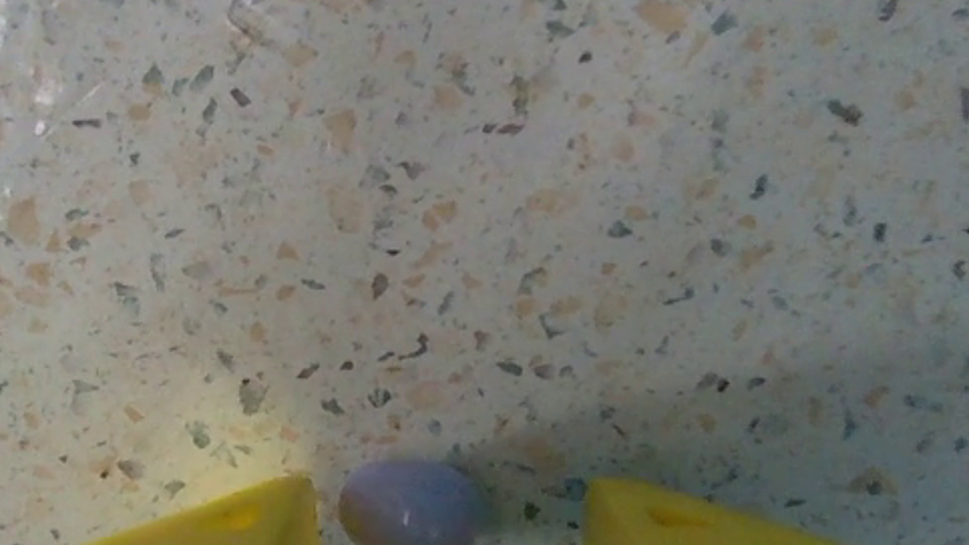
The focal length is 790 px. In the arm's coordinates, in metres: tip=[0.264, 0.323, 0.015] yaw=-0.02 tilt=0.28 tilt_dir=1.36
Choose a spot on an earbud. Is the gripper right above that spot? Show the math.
Earbud: pixel (415, 515)
Where the gripper would land: (448, 515)
Gap right in the picture ≈ -0.004 m
Gap up in the picture ≈ 0.004 m
Picture right, in the arm's axes = (cos(yaw), sin(yaw)) = (cos(-0.02), sin(-0.02)) = (1.000, -0.020)
Picture up, in the arm's axes = (-sin(yaw), cos(yaw)) = (0.020, 1.000)
Move = gap right * picture right + gap up * picture up = -0.004 * (1.000, -0.020) + 0.004 * (0.020, 1.000) = (-0.004, 0.004) m
Target = tip + move = (0.264, 0.323) + (-0.004, 0.004) = (0.260, 0.327) m
Distance to move = sqrt((-0.004)^2 + 0.004^2) = 0.006 m
Lined up (within 0.02 m)? 0.006 < 0.02, so yes
